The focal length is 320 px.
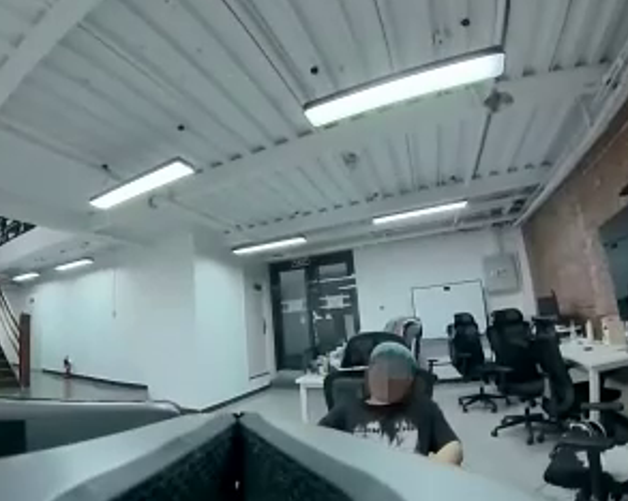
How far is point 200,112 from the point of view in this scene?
226.1cm

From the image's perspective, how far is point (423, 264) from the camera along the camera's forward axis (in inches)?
199.40

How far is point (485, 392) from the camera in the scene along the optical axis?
3.923m

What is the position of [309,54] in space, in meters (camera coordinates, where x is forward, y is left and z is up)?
(1.901, -0.011, 1.250)

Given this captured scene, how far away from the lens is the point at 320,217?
473.3 cm

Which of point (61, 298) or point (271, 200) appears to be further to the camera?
point (61, 298)

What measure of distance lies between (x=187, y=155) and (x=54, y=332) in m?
4.632

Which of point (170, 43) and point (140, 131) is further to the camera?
point (140, 131)

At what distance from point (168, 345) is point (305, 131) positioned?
3590 millimetres

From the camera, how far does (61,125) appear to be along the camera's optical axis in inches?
77.63

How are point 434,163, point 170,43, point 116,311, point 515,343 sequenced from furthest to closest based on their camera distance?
point 116,311 → point 434,163 → point 515,343 → point 170,43

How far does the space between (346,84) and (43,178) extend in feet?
10.206

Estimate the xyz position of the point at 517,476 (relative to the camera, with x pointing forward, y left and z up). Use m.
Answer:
(1.898, -1.522, -1.563)

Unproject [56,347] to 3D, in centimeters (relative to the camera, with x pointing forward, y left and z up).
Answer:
(453.1, 460.5, -180.2)

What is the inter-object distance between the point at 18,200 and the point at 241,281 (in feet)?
12.052

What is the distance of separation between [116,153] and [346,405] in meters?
2.775

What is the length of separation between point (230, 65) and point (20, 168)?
2.404 m

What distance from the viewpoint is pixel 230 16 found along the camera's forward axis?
151.5cm

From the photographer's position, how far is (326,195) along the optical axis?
13.798 feet

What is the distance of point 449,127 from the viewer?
292.4 cm

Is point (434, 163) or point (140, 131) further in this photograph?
point (434, 163)

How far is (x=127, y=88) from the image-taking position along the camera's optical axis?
6.038ft

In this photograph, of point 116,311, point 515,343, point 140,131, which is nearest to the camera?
point 140,131
